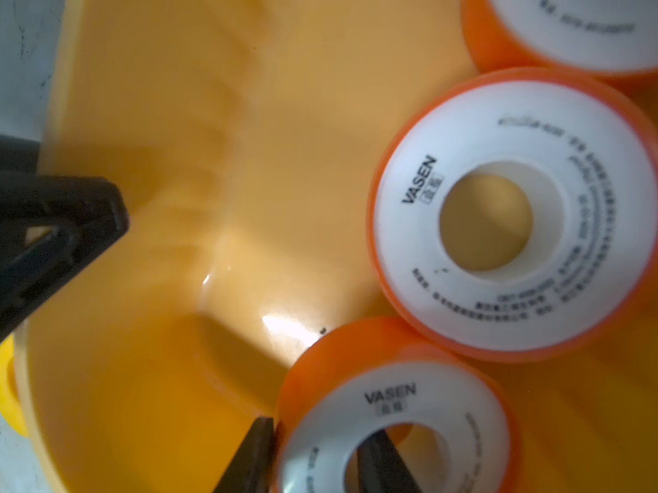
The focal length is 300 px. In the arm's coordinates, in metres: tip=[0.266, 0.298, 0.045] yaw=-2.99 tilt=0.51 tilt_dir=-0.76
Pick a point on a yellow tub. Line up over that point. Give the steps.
Yellow tub: at (237, 109)
Where the gripper would land: (307, 434)
Gap right in the image ≈ -0.037 m
Gap up in the image ≈ 0.105 m
Image right, in the arm's axes = (cos(yaw), sin(yaw)) = (cos(-2.99), sin(-2.99)) = (-0.989, -0.151)
Image up, in the arm's axes = (-sin(yaw), cos(yaw)) = (0.151, -0.989)
Move = gap right × image right + gap up × image up = -0.037 × (-0.989, -0.151) + 0.105 × (0.151, -0.989) = (0.052, -0.098) m
Target = tip + move = (0.266, 0.298) + (0.052, -0.098) = (0.318, 0.200) m
Distance to move = √(0.052² + (-0.098)²) = 0.111 m
Already lined up (within 0.02 m)? 0.111 ≥ 0.02, so no
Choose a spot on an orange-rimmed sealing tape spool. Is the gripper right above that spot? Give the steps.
Orange-rimmed sealing tape spool: at (537, 126)
Where the gripper would land: (307, 434)
Gap right in the image ≈ 0.058 m
Gap up in the image ≈ 0.084 m
Image right, in the arm's axes = (cos(yaw), sin(yaw)) = (cos(-2.99), sin(-2.99)) = (-0.989, -0.151)
Image up, in the arm's axes = (-sin(yaw), cos(yaw)) = (0.151, -0.989)
Move = gap right × image right + gap up × image up = 0.058 × (-0.989, -0.151) + 0.084 × (0.151, -0.989) = (-0.045, -0.092) m
Target = tip + move = (0.266, 0.298) + (-0.045, -0.092) = (0.221, 0.206) m
Distance to move = √((-0.045)² + (-0.092)²) = 0.102 m
Lined up (within 0.02 m)? 0.102 ≥ 0.02, so no
